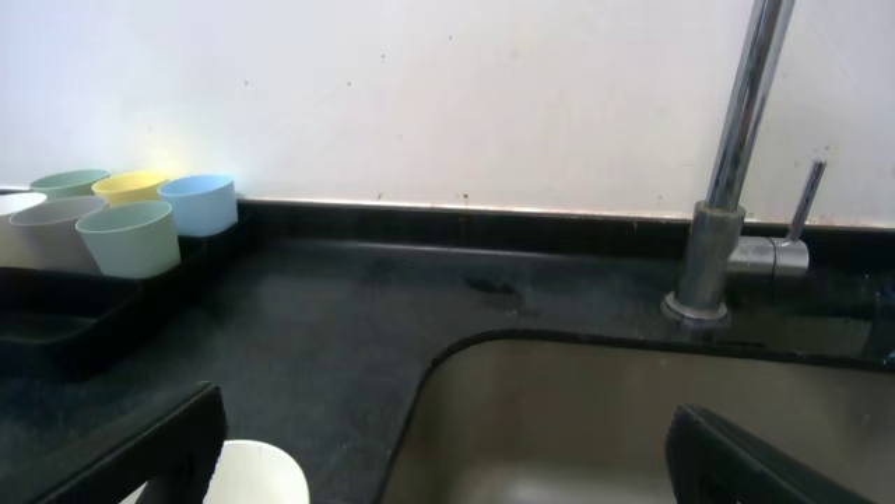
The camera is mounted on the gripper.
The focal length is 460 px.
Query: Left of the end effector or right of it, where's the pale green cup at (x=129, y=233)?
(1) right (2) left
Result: 2
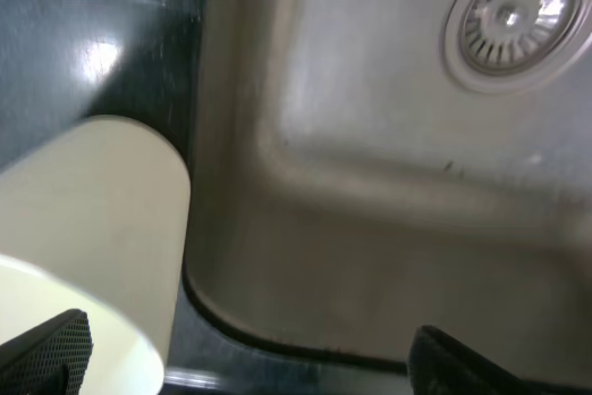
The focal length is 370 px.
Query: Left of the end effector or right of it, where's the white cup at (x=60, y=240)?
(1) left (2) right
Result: 1
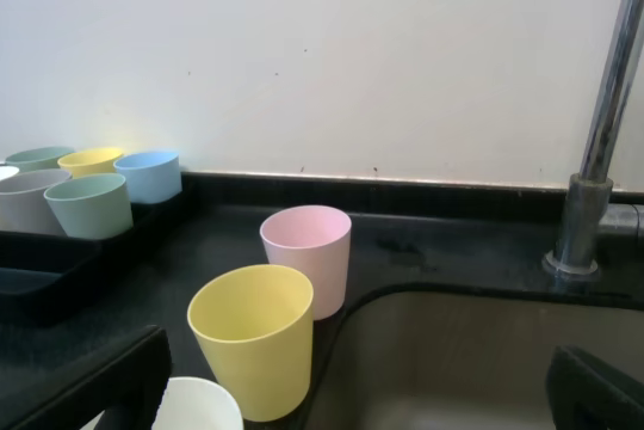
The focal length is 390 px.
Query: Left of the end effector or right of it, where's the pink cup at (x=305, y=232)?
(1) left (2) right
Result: 1
